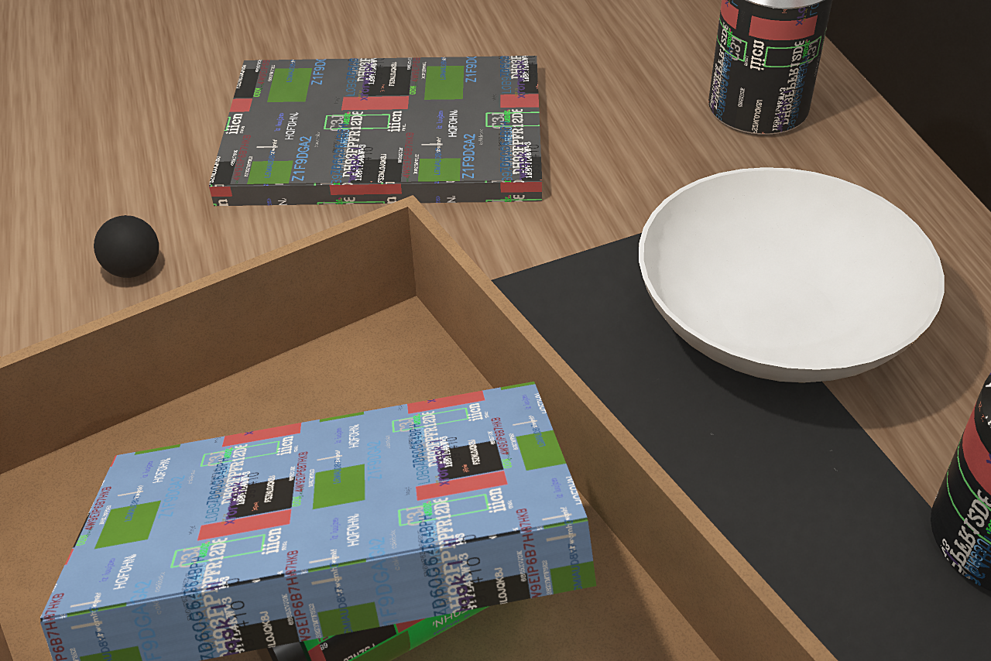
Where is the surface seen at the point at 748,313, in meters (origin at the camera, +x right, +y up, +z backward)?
(0.154, 0.010, -0.704)

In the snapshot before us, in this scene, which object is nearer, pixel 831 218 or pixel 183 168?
pixel 831 218

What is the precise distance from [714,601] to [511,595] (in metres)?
0.131

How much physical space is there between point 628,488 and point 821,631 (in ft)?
0.381

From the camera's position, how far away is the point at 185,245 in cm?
76.6

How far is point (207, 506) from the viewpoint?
48.2 centimetres

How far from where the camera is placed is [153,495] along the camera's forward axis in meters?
0.499

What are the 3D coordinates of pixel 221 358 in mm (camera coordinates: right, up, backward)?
(-159, -16, -666)

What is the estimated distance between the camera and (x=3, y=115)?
876mm

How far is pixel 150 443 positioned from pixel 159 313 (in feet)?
0.250

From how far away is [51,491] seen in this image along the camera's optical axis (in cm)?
62.2

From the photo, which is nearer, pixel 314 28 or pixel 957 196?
pixel 957 196

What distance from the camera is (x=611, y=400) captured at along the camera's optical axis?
2.175ft

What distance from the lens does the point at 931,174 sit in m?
0.803

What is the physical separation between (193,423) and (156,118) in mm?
316

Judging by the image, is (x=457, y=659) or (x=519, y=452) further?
(x=457, y=659)

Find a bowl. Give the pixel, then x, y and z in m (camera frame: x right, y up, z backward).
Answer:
(790, 273), at (0.186, 0.036, -0.728)

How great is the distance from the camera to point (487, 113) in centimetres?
83.4
